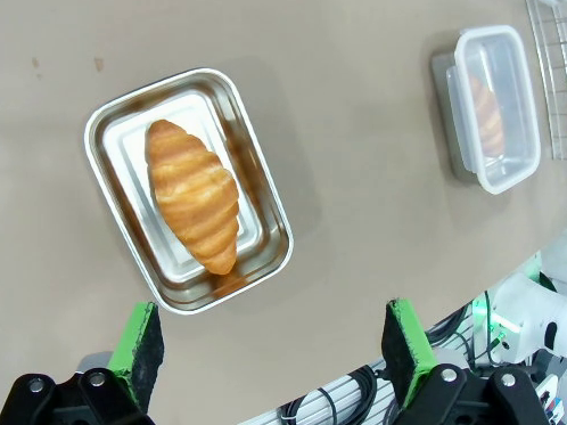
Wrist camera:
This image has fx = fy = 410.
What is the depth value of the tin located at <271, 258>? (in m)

0.385 meters.

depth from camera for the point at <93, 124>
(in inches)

12.0 inches.

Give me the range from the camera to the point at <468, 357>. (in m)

0.771 meters.

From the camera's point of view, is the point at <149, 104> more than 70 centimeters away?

Nope.

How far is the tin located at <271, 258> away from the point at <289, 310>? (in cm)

7.9 centimeters.

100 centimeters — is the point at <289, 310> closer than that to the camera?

Yep.

